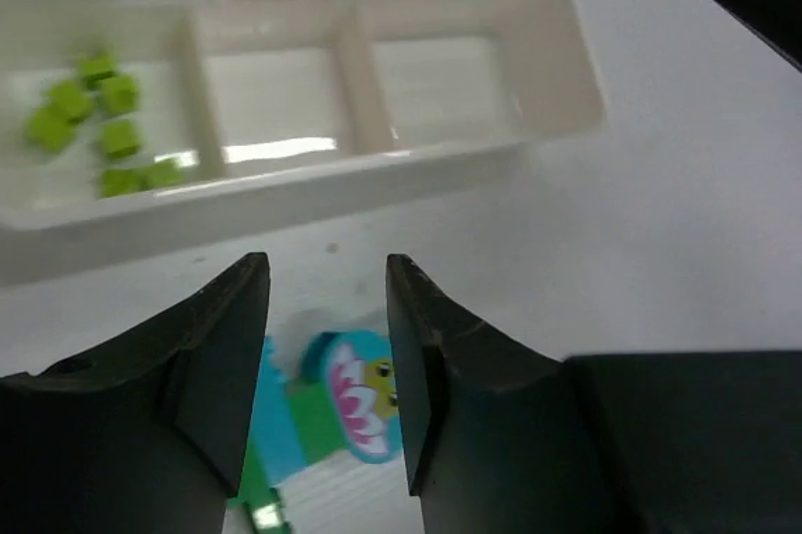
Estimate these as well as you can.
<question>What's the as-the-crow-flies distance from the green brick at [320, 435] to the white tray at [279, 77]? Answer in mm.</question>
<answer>182mm</answer>
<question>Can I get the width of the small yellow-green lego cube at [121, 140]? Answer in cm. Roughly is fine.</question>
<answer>2cm</answer>
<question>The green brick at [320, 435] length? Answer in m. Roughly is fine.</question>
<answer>0.03m</answer>
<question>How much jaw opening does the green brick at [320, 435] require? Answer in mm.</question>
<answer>19mm</answer>
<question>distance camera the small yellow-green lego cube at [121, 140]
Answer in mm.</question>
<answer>246mm</answer>
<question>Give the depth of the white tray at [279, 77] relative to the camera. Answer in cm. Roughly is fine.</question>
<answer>30cm</answer>
